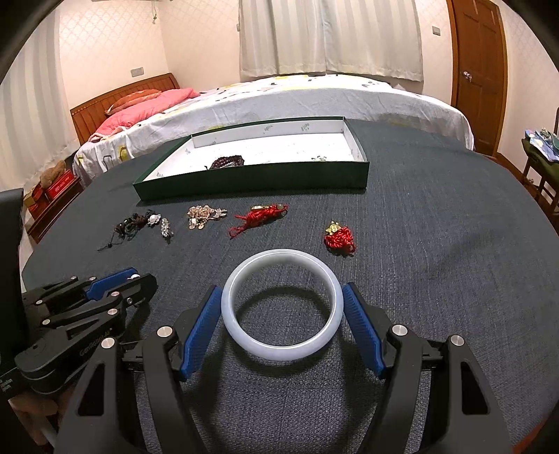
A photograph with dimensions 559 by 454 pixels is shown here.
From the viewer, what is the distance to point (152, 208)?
0.263 m

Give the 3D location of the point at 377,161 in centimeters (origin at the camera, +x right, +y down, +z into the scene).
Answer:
(13.7, -10.5, 27.8)

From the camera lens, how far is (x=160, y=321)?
0.140 m

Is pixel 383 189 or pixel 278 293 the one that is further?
pixel 383 189

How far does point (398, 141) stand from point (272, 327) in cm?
39.2

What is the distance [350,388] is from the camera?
3.72 inches

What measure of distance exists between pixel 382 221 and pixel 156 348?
7.81 inches

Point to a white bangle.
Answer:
[280,349]

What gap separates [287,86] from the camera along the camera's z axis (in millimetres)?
695

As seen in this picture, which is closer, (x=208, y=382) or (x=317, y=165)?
(x=208, y=382)

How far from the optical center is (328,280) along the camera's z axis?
0.388 feet

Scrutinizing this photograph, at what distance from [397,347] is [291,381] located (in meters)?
0.069

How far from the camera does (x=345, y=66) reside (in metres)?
1.340

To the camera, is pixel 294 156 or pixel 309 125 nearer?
pixel 294 156

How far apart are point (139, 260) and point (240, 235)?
11.7cm

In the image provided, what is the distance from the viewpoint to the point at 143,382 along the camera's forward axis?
0.100 m

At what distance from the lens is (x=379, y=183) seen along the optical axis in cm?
23.7

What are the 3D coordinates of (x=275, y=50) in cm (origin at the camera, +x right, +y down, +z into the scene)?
(-6.1, -161.4, 136.4)
